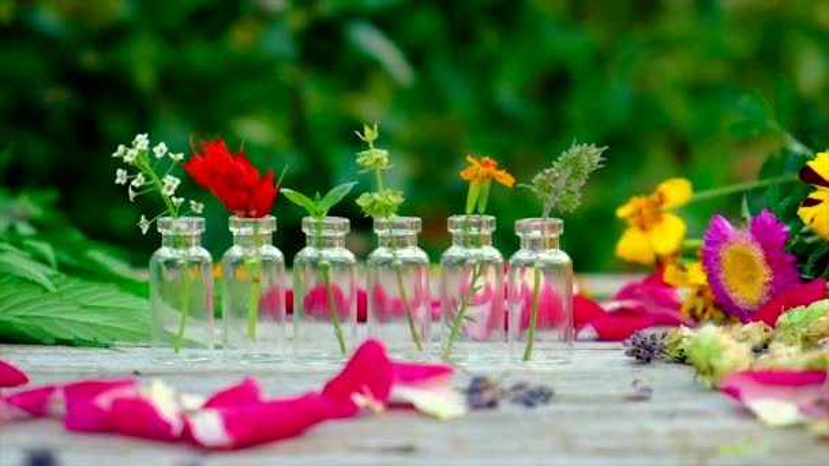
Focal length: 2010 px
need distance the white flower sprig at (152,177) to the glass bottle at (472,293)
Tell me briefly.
Straight line: 12 cm.
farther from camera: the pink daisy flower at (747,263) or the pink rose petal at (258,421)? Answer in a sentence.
My answer is the pink daisy flower.
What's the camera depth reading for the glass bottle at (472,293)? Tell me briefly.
69 cm from the camera.
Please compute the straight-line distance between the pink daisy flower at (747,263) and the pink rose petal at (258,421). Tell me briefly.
About 25 cm.
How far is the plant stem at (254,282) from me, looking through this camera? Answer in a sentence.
It's 70 cm away.
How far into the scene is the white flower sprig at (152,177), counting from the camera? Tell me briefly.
Close to 70 cm.
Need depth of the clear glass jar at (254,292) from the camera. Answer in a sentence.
It's about 70 cm away.
